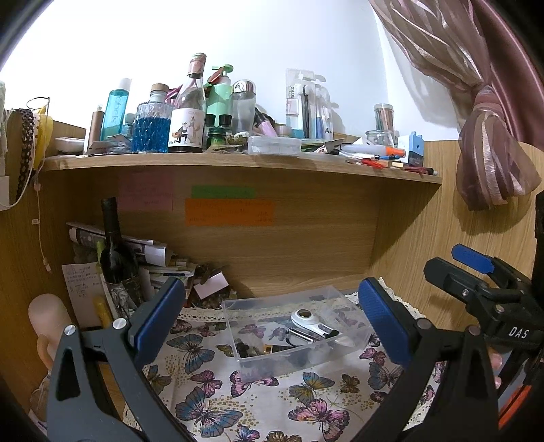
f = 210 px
Q1. Give the depth of the bin at 299,335 relative to the camera.
A1. The bin at 299,335 sits 14.6 inches from the camera.

Q2. Give the depth of the wooden shelf at 238,162 relative to the camera.
A2. The wooden shelf at 238,162 sits 9.5 inches from the camera.

Q3. Give the depth of point 321,80 relative to the camera.
A3. Point 321,80 sits 16.3 inches from the camera.

Q4. Give the depth of the dark wine bottle at 116,252 relative to the camera.
A4. The dark wine bottle at 116,252 sits 10.3 inches from the camera.

Q5. Give the depth of the butterfly-print cloth at 218,394 relative to the camera.
A5. The butterfly-print cloth at 218,394 sits 9.0 inches from the camera.

Q6. Give the depth of point 439,198 relative to the camera.
A6. Point 439,198 sits 13.5 inches from the camera.

Q7. What is the Euclidean distance between the bin at 299,335 and the butterfly-print cloth at 218,394?
A7. The real-world distance between the bin at 299,335 and the butterfly-print cloth at 218,394 is approximately 8.0 inches.

